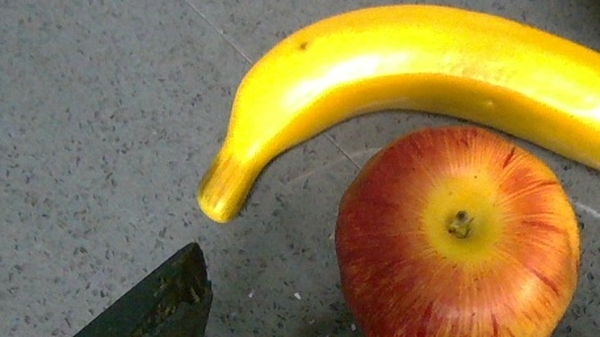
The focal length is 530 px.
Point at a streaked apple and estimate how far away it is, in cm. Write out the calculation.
Pixel: (460, 239)
Edges: (339, 265), (577, 238)
Span in the image = √((577 - 339)² + (265 - 238)²) = 240 px
Real span ≈ 6.1 cm
Distance = focal length · real span / span in the image = 530 · 6.1 / 240 = 13.5 cm
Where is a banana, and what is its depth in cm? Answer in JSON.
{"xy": [486, 68], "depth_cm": 18.6}
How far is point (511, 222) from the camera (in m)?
0.130
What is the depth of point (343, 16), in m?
0.201
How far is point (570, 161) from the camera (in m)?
0.206
